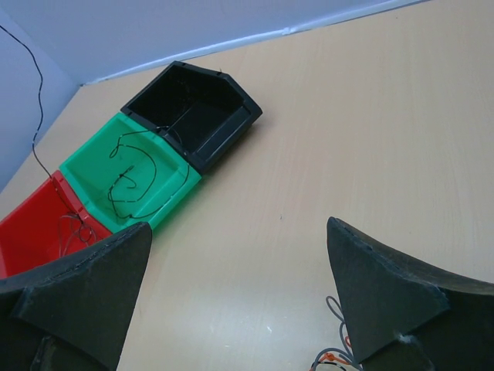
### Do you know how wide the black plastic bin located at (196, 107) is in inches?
4.6

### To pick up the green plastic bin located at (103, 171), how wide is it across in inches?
4.6

